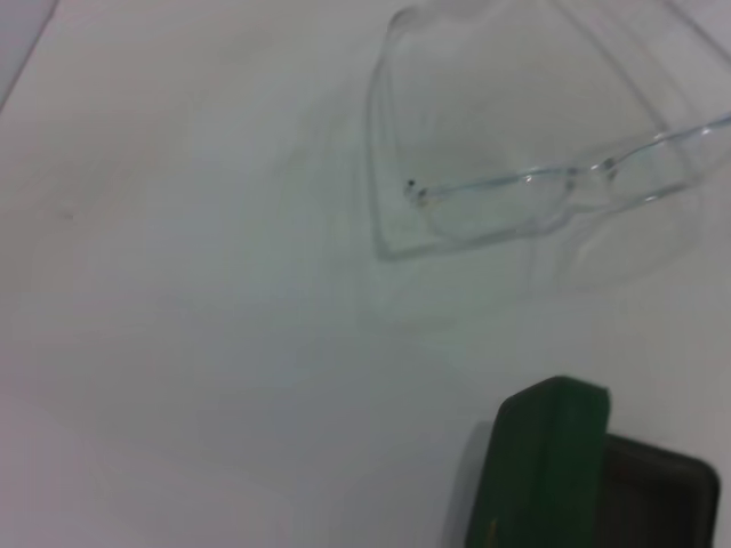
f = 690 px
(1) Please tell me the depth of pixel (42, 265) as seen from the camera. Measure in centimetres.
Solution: 35 centimetres from the camera.
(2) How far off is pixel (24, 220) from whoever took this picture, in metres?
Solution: I'd estimate 0.36 metres.
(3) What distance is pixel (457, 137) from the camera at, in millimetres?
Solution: 340 millimetres.
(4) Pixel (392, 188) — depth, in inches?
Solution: Pixel (392, 188) sits about 13 inches away.
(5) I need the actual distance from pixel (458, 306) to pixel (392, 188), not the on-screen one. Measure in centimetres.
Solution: Roughly 7 centimetres.
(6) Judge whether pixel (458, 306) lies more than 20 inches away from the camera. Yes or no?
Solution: No
